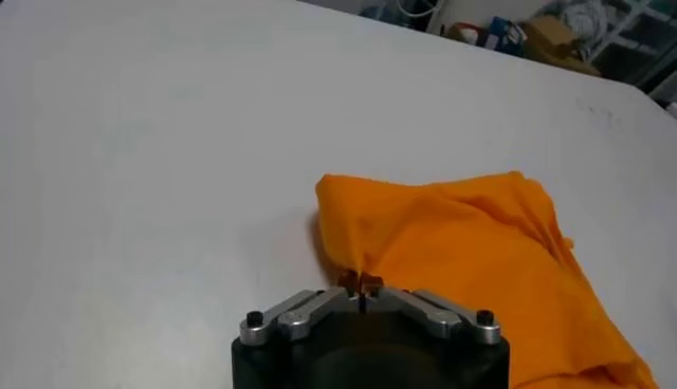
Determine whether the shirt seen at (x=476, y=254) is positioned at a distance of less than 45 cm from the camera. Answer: Yes
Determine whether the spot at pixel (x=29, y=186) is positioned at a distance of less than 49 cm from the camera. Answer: Yes
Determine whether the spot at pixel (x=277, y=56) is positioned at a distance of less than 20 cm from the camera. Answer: No
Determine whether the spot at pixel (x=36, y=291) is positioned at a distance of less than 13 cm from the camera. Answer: No
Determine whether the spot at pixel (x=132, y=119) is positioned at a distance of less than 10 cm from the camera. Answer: No
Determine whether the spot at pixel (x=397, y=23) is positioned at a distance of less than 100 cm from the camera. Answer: No
